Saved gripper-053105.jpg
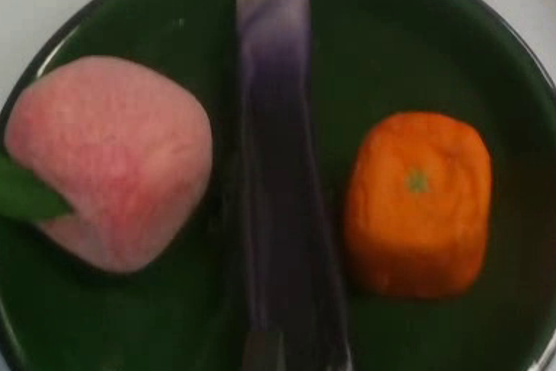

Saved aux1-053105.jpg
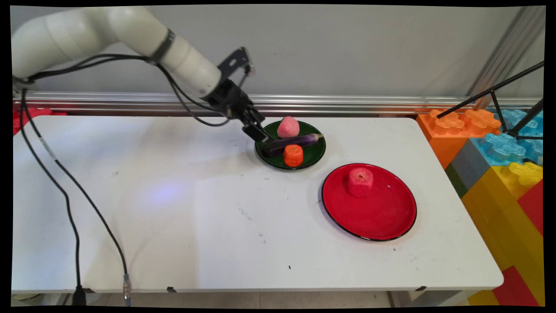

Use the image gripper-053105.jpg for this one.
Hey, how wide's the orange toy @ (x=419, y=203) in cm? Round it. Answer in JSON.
{"result_cm": 5}
